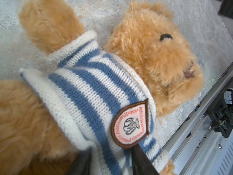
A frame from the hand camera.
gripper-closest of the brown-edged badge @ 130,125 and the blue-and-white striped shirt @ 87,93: The brown-edged badge.
